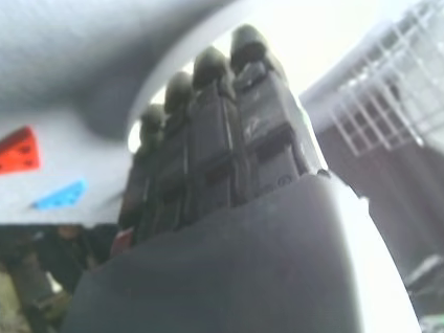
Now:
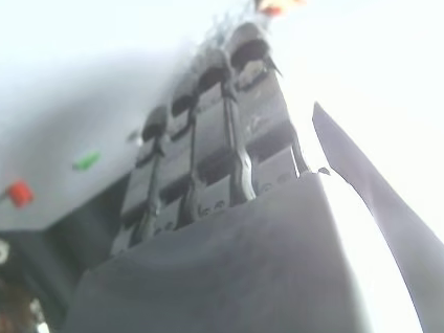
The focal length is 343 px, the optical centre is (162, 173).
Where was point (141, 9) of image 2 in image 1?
out of view
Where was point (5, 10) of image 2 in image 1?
out of view
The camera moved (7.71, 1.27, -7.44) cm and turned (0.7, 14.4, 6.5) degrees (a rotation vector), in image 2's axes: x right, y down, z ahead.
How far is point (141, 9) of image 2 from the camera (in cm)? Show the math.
In image 1: out of view, so can't triangulate
Depth by eye ≈ 33.5 cm
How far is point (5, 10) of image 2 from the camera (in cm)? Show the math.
In image 1: out of view, so can't triangulate
Depth by eye ≈ 23.1 cm
